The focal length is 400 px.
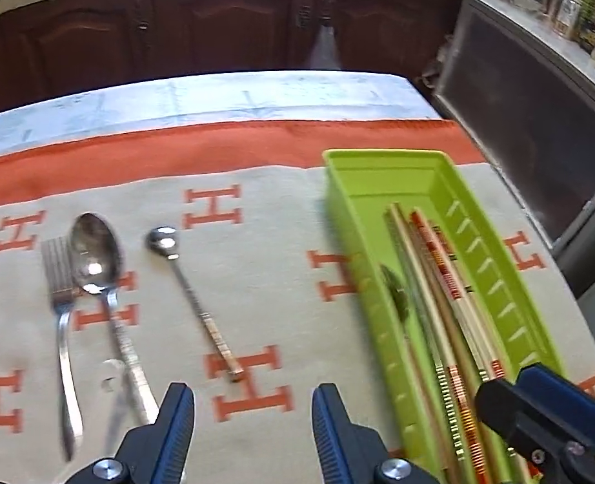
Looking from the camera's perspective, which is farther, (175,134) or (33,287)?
(175,134)

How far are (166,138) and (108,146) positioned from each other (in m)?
0.057

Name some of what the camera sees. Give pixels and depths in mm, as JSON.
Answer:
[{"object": "fork", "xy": [62, 332], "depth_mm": 220}, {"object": "beige cloth", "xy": [7, 461], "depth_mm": 158}, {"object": "tray", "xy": [355, 164], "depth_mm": 310}, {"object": "small long-handled spoon", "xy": [188, 293], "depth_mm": 252}, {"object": "large spoon", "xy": [100, 267], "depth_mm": 243}]

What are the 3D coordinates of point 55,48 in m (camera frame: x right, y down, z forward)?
(-0.502, -0.438, 0.671)

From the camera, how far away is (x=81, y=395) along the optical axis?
19.6cm

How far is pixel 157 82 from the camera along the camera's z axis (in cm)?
44.1

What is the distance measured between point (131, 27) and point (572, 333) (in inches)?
34.73

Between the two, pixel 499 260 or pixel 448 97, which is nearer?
pixel 499 260

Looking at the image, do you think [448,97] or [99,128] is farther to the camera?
[448,97]

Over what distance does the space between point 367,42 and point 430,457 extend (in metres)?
0.919

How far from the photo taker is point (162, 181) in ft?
1.042

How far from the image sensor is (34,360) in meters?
0.203

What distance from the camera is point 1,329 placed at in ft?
0.696

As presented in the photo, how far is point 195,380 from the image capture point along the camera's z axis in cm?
21.5

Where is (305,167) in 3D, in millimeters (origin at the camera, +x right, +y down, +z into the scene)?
(8, -66, 348)

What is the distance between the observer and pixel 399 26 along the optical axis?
2.776 ft

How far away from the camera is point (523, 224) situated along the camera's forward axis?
1.105ft

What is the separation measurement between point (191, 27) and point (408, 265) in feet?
2.382
